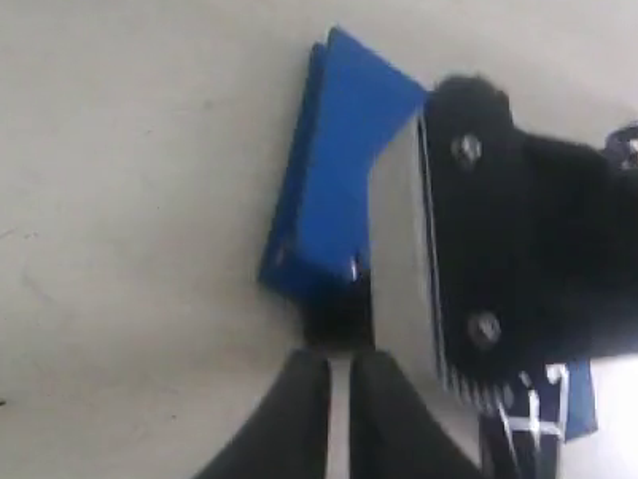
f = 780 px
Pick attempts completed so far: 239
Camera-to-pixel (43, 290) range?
0.257 m.

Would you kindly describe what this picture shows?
A blurry close-up shows a flat-sided blue object on a pale surface, partly hidden by a black and light grey mechanical part with screws, with dark gripper fingers at the bottom.

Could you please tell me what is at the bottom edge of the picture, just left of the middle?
Dark gripper fingers

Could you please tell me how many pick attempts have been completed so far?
239 pick attempts

